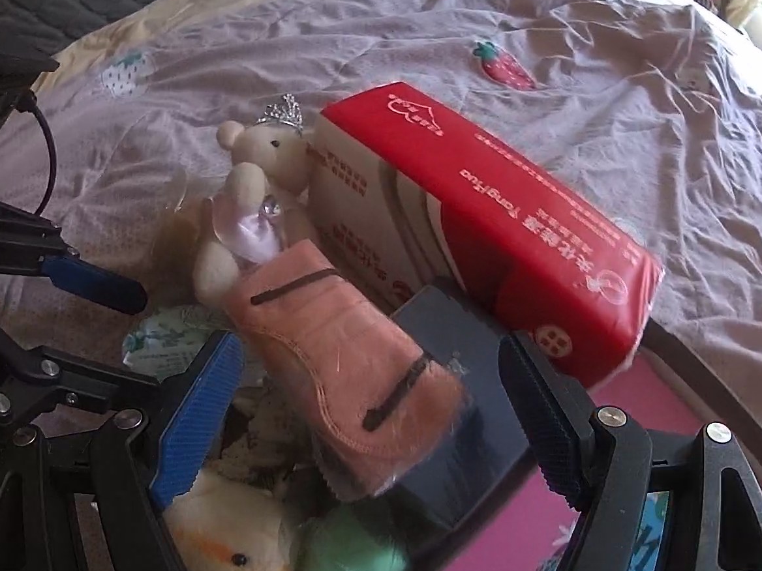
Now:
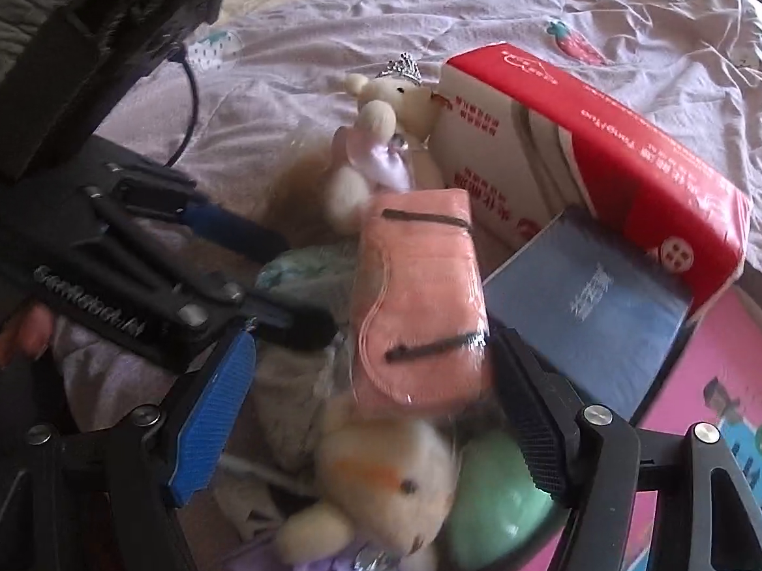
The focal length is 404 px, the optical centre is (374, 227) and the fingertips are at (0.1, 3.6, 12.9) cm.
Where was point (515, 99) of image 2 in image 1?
[385, 159]
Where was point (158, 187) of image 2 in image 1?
[19, 246]
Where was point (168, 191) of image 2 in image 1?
[33, 248]
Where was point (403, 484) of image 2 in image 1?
[234, 557]
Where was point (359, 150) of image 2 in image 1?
[226, 223]
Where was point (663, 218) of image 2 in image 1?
[540, 300]
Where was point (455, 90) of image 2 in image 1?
[327, 144]
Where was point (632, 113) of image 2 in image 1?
[529, 167]
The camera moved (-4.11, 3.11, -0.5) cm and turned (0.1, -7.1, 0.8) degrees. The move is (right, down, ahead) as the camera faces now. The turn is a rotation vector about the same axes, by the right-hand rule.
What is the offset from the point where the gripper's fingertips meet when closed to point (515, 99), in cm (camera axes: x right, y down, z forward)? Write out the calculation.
Match in image 1: (385, 159)
Lens distortion: too large to triangulate
Depth ≈ 17.6 cm
Right of the camera ≈ 6.7 cm
Down from the camera ≈ -6.1 cm
Offset = (right, down, depth) − fingertips = (6.7, -6.1, 17.6) − (0.1, 3.6, 12.9) = (6.6, -9.7, 4.7) cm
Is that point where the fingertips would close? no
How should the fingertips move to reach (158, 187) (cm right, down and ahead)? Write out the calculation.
Match in image 1: (19, 246)
Lens distortion: too large to triangulate
Depth ≈ 16.9 cm
Right of the camera ≈ -10.1 cm
Down from the camera ≈ -1.9 cm
Offset = (right, down, depth) − fingertips = (-10.1, -1.9, 16.9) − (0.1, 3.6, 12.9) = (-10.2, -5.5, 4.0) cm
Is that point where the fingertips would close? no
